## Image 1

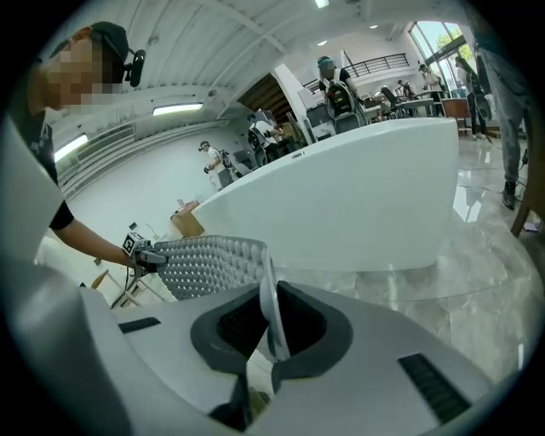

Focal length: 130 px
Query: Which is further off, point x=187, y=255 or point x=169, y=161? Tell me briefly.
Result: Point x=169, y=161, I'd say.
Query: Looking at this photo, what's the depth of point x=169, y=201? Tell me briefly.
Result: Point x=169, y=201 sits about 279cm away.
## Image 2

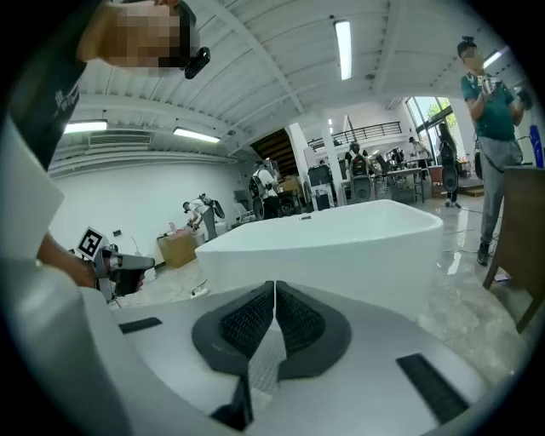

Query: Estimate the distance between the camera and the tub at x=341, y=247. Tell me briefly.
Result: Close to 44cm.
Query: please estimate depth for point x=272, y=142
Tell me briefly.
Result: Maybe 401cm.
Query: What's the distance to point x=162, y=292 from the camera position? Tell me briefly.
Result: The depth is 141cm.
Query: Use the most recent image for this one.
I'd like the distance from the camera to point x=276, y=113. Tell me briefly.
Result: Estimated at 290cm.
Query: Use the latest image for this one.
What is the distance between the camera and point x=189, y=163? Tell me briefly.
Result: 342cm.
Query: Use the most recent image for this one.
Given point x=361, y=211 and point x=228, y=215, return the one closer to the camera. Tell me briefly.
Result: Looks like point x=361, y=211.
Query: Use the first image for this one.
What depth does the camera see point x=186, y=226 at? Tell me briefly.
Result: Close to 247cm.
